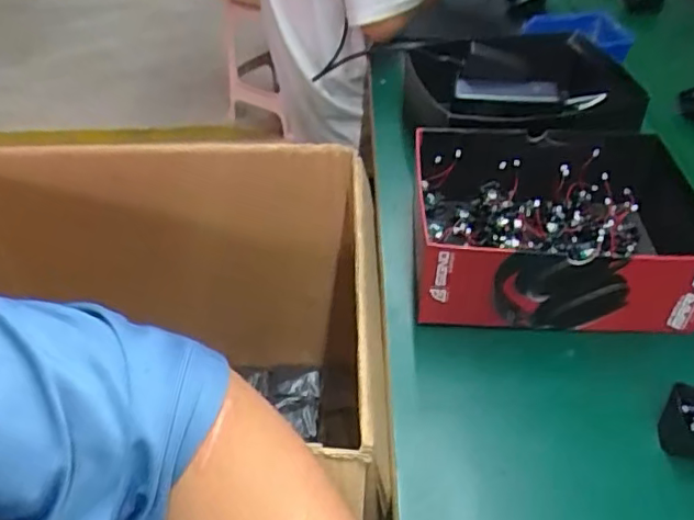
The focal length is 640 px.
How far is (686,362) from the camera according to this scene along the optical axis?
517 millimetres

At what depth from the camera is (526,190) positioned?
63.5 centimetres

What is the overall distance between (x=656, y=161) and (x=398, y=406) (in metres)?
0.340

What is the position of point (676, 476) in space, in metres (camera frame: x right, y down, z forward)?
(0.236, 0.155, 0.459)

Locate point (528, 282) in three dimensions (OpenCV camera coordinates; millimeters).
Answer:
(145, 18, 513)

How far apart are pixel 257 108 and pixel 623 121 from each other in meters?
1.415

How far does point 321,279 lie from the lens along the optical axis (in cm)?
74.3

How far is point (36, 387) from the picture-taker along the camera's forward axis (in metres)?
0.276

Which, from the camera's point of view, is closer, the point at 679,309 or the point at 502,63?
the point at 679,309

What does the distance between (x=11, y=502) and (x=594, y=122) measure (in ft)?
1.921

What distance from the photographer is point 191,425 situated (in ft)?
1.088

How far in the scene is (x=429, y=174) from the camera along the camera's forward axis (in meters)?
0.654

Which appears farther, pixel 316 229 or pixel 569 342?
pixel 316 229

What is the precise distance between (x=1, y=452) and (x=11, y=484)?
0.053ft

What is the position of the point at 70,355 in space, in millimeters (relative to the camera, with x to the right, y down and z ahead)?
(-128, 44, 299)

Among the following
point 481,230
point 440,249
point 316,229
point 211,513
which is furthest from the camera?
point 316,229

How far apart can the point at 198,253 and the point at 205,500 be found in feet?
1.477

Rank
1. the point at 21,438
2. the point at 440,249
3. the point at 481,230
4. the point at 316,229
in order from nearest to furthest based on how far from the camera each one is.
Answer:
the point at 21,438 < the point at 440,249 < the point at 481,230 < the point at 316,229

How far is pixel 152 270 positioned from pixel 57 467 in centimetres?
50.5

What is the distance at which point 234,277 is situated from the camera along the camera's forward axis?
76.4 cm

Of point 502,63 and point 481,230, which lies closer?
point 481,230

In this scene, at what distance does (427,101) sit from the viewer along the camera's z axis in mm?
664

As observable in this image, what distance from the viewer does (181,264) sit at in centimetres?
76.1
